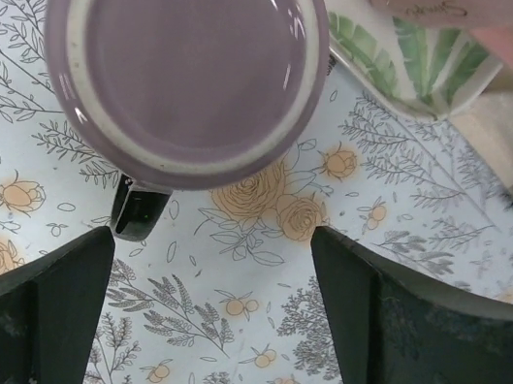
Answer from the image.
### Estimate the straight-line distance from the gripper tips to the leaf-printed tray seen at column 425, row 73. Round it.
6 inches

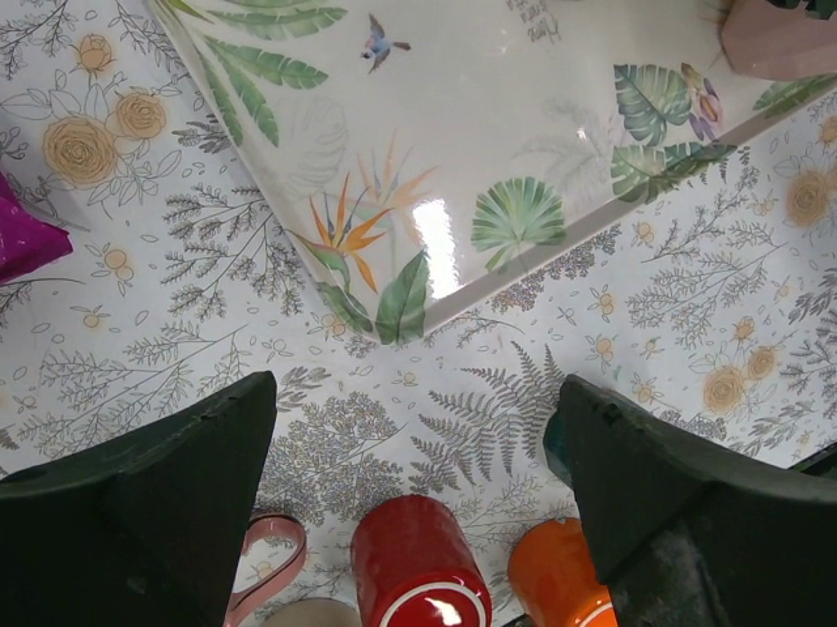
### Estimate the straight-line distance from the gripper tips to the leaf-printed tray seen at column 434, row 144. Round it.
9 inches

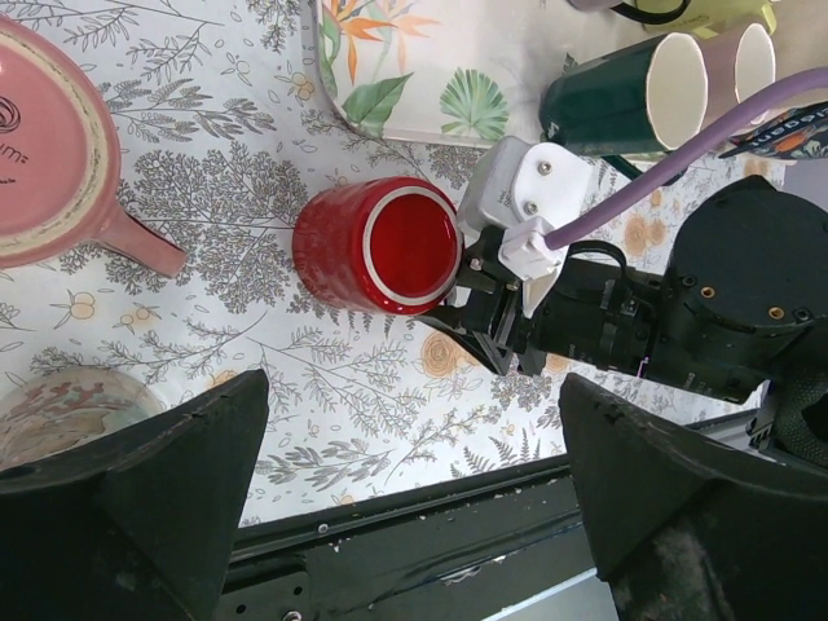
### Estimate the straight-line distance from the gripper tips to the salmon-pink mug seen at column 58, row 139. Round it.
6 inches

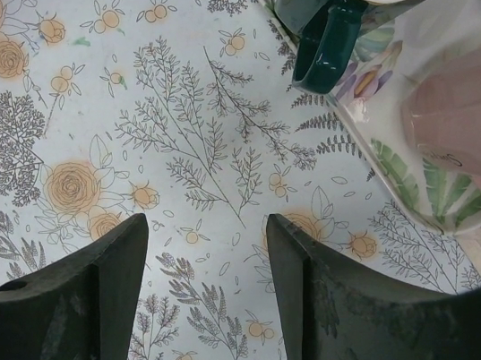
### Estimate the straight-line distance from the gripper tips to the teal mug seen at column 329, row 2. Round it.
5 inches

